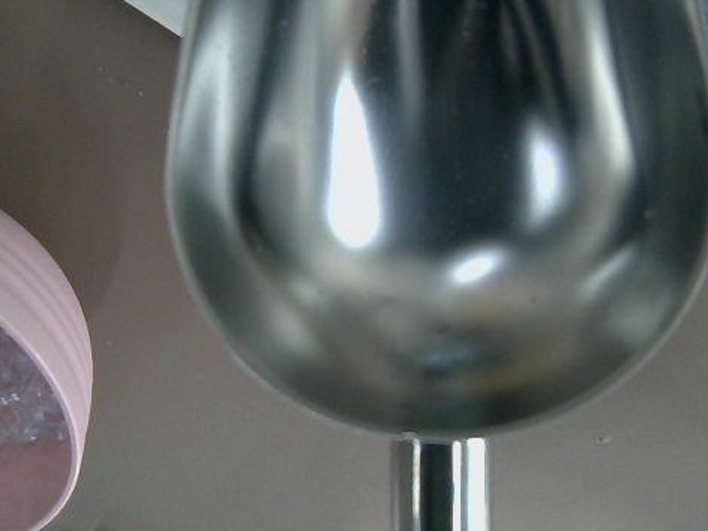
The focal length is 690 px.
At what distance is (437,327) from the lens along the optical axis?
12.7 centimetres

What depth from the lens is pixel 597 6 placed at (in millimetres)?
143

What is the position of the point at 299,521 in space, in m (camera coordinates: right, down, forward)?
(-0.037, 0.172, 0.468)

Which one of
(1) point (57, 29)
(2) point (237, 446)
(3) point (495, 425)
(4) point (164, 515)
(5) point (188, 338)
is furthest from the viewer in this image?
(4) point (164, 515)

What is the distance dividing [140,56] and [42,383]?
0.169 m

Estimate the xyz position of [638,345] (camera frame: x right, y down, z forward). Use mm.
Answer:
(66, 19, 158)

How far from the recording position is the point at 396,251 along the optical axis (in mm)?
129

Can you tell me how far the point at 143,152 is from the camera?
317 mm

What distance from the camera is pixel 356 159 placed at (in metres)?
0.132

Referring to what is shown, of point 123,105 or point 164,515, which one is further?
point 164,515

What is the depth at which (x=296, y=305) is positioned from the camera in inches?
5.22

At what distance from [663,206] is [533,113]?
0.058 m

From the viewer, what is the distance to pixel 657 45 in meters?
0.205

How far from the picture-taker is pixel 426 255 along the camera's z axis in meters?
0.129

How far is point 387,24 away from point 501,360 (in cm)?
6.8

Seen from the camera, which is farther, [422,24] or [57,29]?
[57,29]

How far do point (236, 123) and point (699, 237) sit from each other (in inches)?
7.12

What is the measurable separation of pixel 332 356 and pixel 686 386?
1.068ft

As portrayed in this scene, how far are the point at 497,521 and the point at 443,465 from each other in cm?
38.5

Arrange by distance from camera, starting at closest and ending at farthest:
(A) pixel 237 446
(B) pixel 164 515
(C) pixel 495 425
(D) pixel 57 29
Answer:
(C) pixel 495 425 < (D) pixel 57 29 < (A) pixel 237 446 < (B) pixel 164 515

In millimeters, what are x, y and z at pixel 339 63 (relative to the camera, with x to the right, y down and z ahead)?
(-3, -39, 134)

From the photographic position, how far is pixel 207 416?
1.357 ft

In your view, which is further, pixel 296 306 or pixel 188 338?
pixel 188 338
